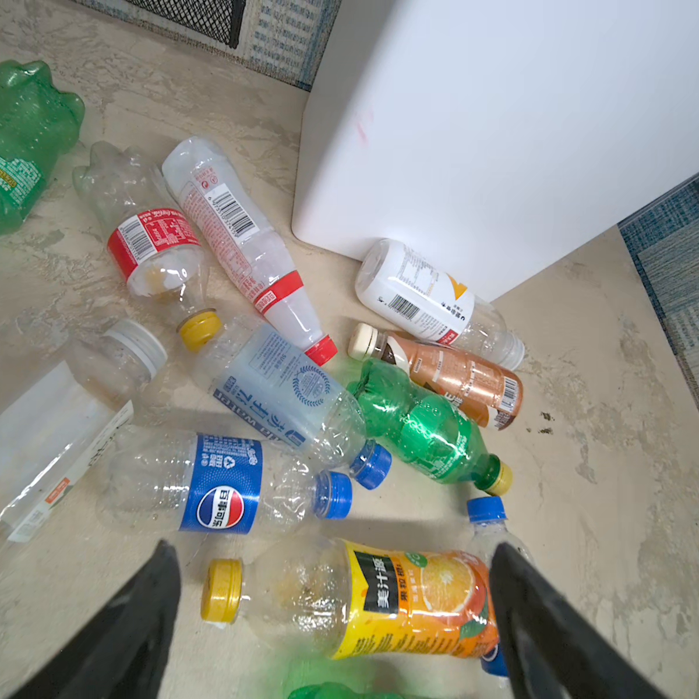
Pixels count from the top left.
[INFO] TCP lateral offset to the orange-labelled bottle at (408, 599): right by 4 cm
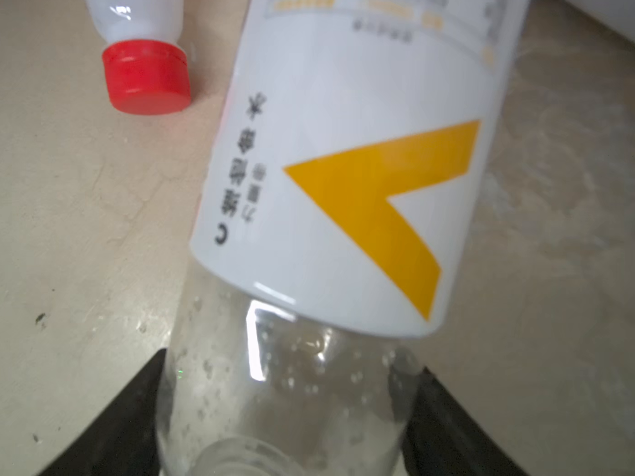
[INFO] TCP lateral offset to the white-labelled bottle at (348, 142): right by 1 cm
